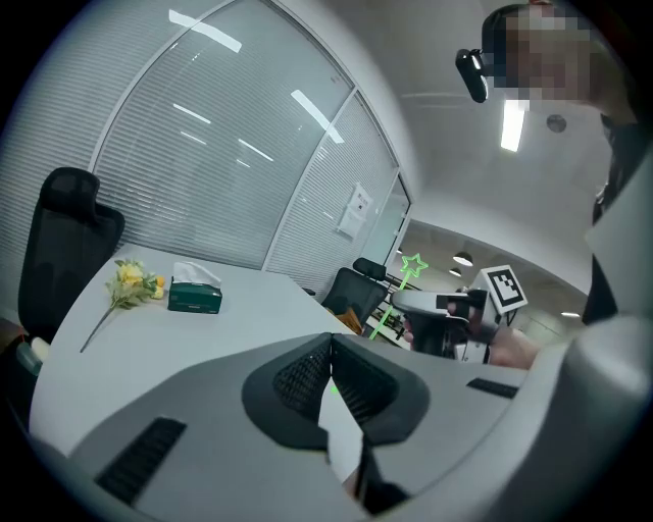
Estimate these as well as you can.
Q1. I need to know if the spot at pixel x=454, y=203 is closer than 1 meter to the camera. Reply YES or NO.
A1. NO

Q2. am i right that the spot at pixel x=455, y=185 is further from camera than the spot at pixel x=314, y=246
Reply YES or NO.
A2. YES

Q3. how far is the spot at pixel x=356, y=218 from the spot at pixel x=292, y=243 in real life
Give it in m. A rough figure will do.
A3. around 0.7 meters

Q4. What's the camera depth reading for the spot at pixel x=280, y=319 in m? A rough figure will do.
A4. around 0.6 meters

